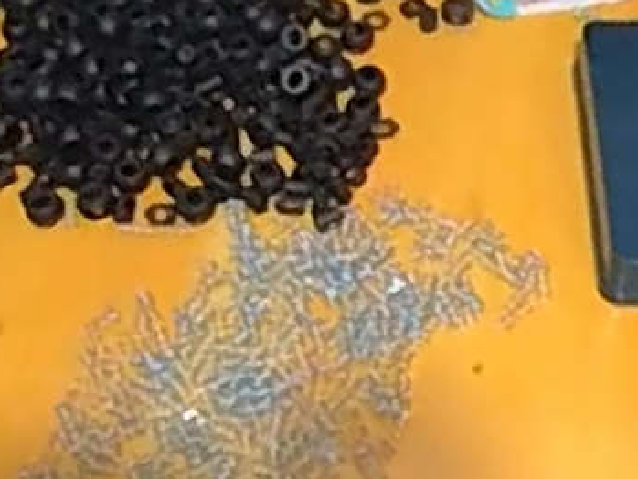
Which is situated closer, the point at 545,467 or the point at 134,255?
the point at 545,467

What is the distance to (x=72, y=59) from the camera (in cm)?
62.4

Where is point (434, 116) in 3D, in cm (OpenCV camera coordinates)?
(5.7, -6.1, 62.8)

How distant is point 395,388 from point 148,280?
11.9 centimetres

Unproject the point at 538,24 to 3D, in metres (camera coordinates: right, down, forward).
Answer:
(0.114, -0.111, 0.657)

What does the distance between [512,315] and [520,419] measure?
0.050 meters

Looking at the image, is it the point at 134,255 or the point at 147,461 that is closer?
the point at 147,461

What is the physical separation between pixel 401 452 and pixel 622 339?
4.33 inches

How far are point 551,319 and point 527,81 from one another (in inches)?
5.43

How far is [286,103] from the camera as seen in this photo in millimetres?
618

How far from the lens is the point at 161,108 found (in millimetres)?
616

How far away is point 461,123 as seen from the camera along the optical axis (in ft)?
2.057

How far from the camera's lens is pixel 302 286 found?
0.567m

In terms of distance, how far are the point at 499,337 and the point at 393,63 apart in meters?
0.166

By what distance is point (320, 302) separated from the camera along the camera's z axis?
56.3cm

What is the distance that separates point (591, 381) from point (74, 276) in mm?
228

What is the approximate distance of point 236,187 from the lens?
59.9 cm

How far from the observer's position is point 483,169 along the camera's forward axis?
0.618 meters

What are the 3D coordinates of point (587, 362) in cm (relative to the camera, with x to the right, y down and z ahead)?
(11.3, 5.2, 54.7)

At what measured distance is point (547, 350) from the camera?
0.551m
